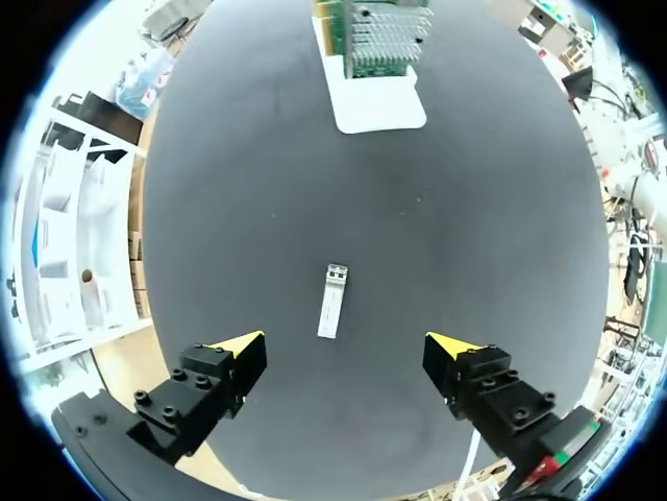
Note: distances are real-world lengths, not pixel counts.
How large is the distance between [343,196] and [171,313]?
0.695ft

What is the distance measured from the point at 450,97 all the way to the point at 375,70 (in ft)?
0.325

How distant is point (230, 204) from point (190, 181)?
6.3cm

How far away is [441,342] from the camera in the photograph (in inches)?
3.60

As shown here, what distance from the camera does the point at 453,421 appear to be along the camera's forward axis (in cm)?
16.6

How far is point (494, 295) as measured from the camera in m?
0.166

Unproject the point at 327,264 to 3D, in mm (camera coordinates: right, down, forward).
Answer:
(-12, 7, 170)

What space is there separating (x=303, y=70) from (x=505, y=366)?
281 millimetres

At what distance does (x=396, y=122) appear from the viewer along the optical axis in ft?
0.533

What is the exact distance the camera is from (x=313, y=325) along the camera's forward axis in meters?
0.171

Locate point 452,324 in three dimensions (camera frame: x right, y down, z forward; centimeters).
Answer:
(9.5, 6.0, 16.7)

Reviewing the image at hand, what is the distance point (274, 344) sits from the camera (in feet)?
0.562

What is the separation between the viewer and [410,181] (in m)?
0.168

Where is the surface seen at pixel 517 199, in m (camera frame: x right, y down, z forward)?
(0.174, -0.055, 0.164)

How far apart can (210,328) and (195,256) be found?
0.070 meters

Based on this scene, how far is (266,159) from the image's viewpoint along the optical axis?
0.559 ft

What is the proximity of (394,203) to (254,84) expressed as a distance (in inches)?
7.81

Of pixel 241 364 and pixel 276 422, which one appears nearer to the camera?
pixel 241 364

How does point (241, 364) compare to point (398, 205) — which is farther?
point (398, 205)

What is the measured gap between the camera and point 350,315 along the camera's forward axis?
17.0cm
